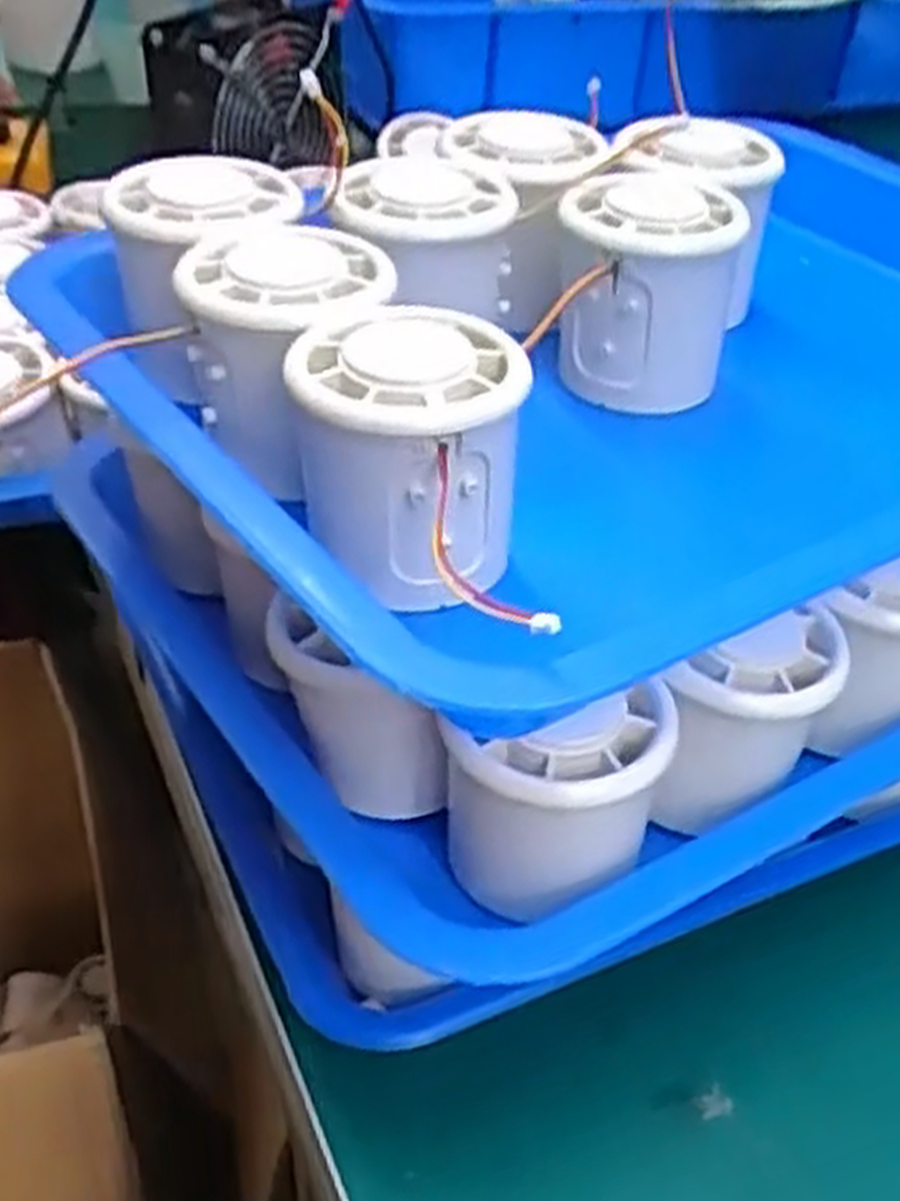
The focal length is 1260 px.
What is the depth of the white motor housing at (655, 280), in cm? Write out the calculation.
Opposite edges: (656, 168), (656, 416)
Actual size ≈ 7.9 cm
Apparent size = 416 - 168 = 248 px
Distance = focal length · actual size / apparent size = 1260 · 7.9 / 248 = 40.1 cm
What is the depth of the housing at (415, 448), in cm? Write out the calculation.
Opposite edges: (413, 304), (413, 613)
Actual size ≈ 7.7 cm
Apparent size = 613 - 304 = 309 px
Distance = focal length · actual size / apparent size = 1260 · 7.7 / 309 = 31.4 cm
